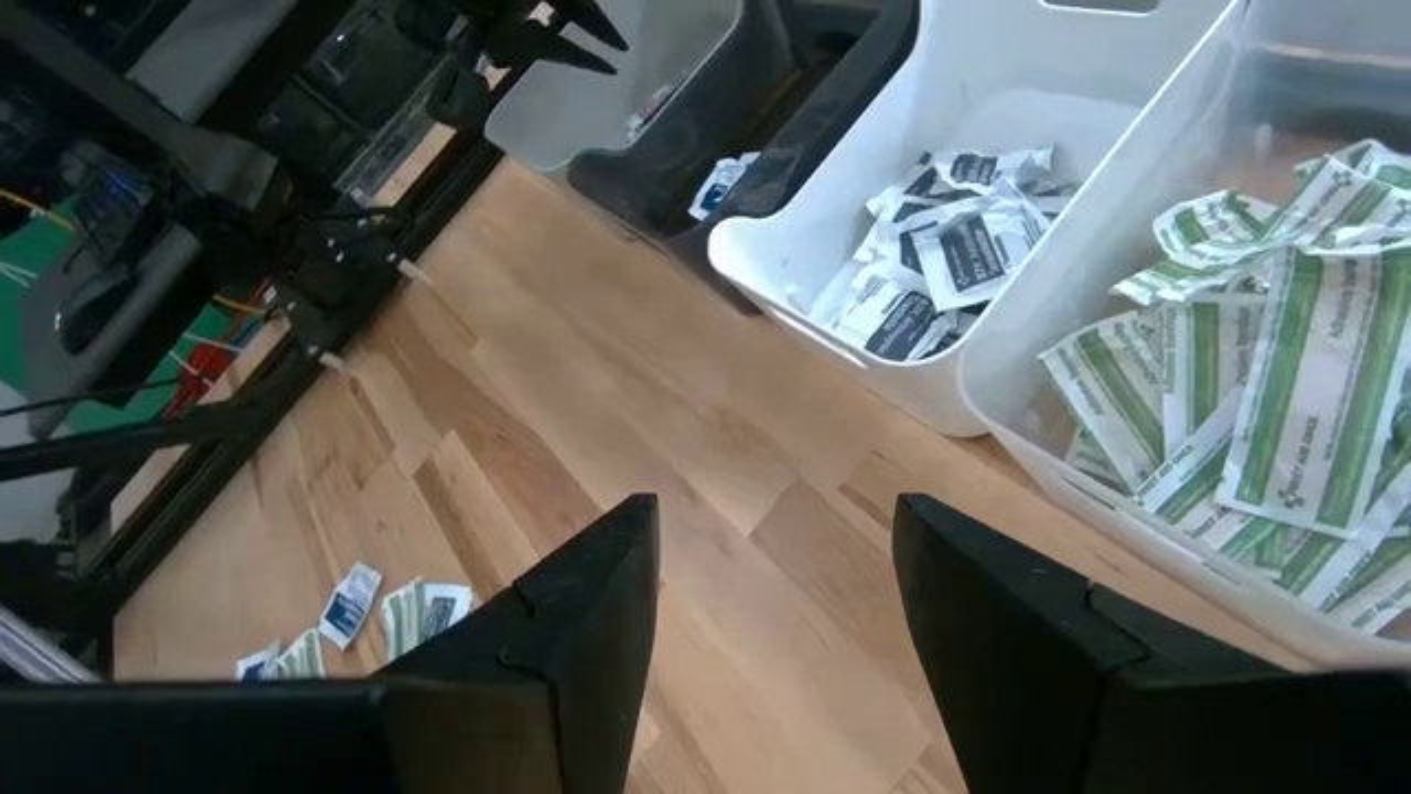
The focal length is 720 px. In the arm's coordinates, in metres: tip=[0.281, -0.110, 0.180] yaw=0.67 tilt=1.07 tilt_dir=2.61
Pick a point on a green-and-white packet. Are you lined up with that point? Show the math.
Green-and-white packet: pixel (1105, 367)
Spot straight below the gripper: (1053, 716)
Gap right in the image ≈ 0.051 m
Gap up in the image ≈ 0.101 m
Image right, in the arm's axes = (cos(yaw), sin(yaw)) = (cos(0.67), sin(0.67)) = (0.784, 0.621)
Image up, in the arm's axes = (-sin(yaw), cos(yaw)) = (-0.621, 0.784)
Move = gap right · image right + gap up · image up = 0.051 · (0.784, 0.621) + 0.101 · (-0.621, 0.784) = (-0.023, 0.111) m
New position = tip + move = (0.281, -0.110) + (-0.023, 0.111) = (0.258, 0.001) m
Length of the move = √((-0.023)² + 0.111²) = 0.113 m
Lined up (within 0.02 m)? 0.113 ≥ 0.02, so no
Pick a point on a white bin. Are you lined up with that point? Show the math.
White bin: pixel (1026, 73)
Spot straight below the gripper: (1053, 716)
Gap right in the image ≈ 0.065 m, ignoring height (the point only appears left of the landing spot because of the viewpoint)
Gap up in the image ≈ 0.289 m
Image right, in the arm's axes = (cos(yaw), sin(yaw)) = (cos(0.67), sin(0.67)) = (0.784, 0.621)
Image up, in the arm's axes = (-sin(yaw), cos(yaw)) = (-0.621, 0.784)
Move = gap right · image right + gap up · image up = 0.065 · (0.784, 0.621) + 0.289 · (-0.621, 0.784) = (-0.129, 0.267) m
New position = tip + move = (0.281, -0.110) + (-0.129, 0.267) = (0.152, 0.157) m
Length of the move = √((-0.129)² + 0.267²) = 0.297 m
Lined up (within 0.02 m)? 0.297 ≥ 0.02, so no
